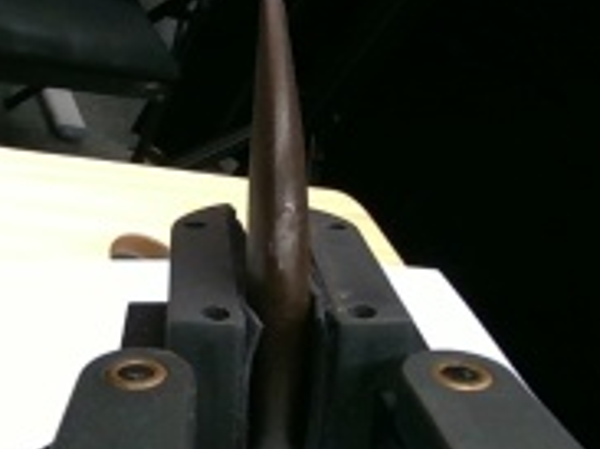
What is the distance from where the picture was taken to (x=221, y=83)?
141.6 centimetres

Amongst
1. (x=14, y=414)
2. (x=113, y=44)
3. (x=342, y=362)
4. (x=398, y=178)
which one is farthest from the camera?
(x=398, y=178)

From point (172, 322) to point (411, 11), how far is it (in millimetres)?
1293

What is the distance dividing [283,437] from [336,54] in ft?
4.343

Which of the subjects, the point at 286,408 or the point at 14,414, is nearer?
the point at 286,408

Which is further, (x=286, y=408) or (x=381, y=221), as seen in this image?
(x=381, y=221)

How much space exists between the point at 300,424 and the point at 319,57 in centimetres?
135.3

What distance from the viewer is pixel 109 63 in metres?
0.975

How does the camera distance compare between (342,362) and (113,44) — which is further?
(113,44)

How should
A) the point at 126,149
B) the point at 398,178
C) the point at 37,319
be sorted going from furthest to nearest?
the point at 126,149
the point at 398,178
the point at 37,319

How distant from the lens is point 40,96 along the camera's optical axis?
1.479 meters

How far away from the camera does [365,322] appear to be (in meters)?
0.084

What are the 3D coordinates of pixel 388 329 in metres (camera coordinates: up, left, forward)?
(-0.012, -0.010, 0.084)

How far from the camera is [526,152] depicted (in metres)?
1.205

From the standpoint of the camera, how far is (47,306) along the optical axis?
294mm

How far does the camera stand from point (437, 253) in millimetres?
1305

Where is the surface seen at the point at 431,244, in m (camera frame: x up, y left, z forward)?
(-0.037, -0.230, 1.316)

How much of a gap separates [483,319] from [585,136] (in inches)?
13.09

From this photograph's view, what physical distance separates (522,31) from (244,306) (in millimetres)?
1227

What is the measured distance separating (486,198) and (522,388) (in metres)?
1.207

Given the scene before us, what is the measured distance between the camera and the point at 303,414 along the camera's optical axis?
3.70 inches

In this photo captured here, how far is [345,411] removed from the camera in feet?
0.280

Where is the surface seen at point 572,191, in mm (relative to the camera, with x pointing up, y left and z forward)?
(48, -412, 1154)
